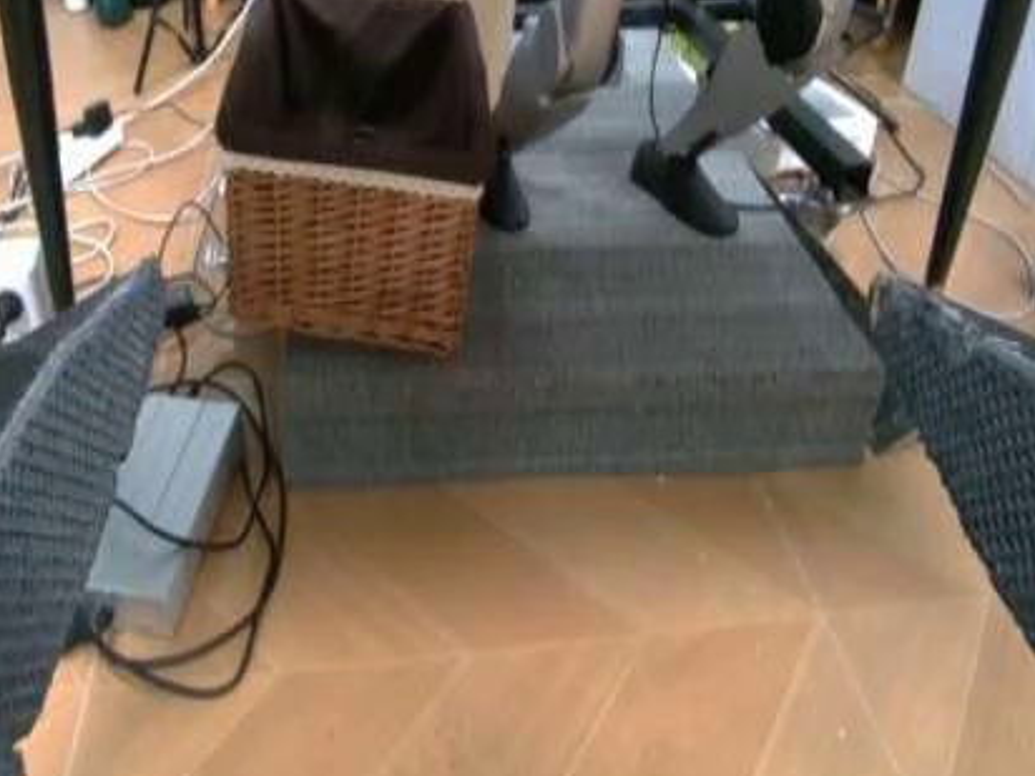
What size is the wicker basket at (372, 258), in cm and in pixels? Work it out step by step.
Actual size ≈ 29.5 cm
Endpoints: (230, 238), (471, 272)
Size in the image = √((471 − 230)² + (272 − 238)²) = 243 px
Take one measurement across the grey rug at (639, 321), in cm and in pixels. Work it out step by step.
Actual size ≈ 67.9 cm
Endpoints: (422, 481), (783, 217)
Size in the image = √((783 − 422)² + (481 − 217)²) = 447 px
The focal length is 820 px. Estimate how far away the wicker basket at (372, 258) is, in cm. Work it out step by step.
Depth = focal length × actual size ÷ size in the image = 820 × 29.5 ÷ 243 = 99.5 cm
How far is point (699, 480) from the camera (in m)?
1.066
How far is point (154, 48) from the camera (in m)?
2.134
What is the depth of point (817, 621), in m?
0.915
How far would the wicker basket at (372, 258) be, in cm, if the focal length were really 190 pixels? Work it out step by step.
Depth = focal length × actual size ÷ size in the image = 190 × 29.5 ÷ 243 = 23.1 cm
